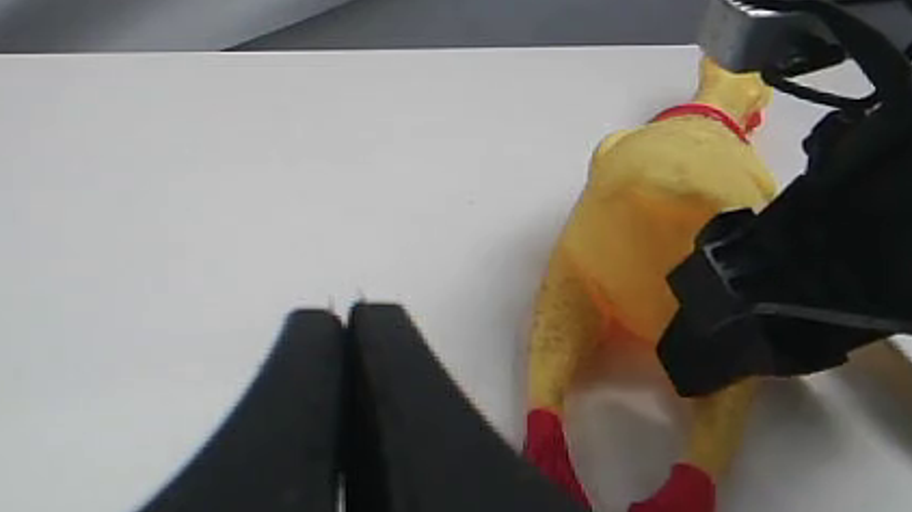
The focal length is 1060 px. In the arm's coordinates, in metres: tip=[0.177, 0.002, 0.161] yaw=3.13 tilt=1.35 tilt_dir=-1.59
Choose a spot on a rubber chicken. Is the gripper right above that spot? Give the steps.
Rubber chicken: pixel (634, 212)
Going straight down, the gripper lands: below the picture
Error right in the picture ≈ 0.105 m
Error up in the picture ≈ 0.215 m
Picture right, in the arm's axes = (cos(yaw), sin(yaw)) = (cos(3.13), sin(3.13)) = (-1.000, 0.012)
Picture up, in the arm's axes = (-sin(yaw), cos(yaw)) = (-0.012, -1.000)
Move = error right * picture right + error up * picture up = 0.105 * (-1.000, 0.012) + 0.215 * (-0.012, -1.000) = (-0.108, -0.214) m
Target = tip + move = (0.177, 0.002) + (-0.108, -0.214) = (0.069, -0.212) m
Length of the move = sqrt((-0.108)^2 + (-0.214)^2) = 0.240 m
Lined up (within 0.02 m)? 0.240 >= 0.02, so no
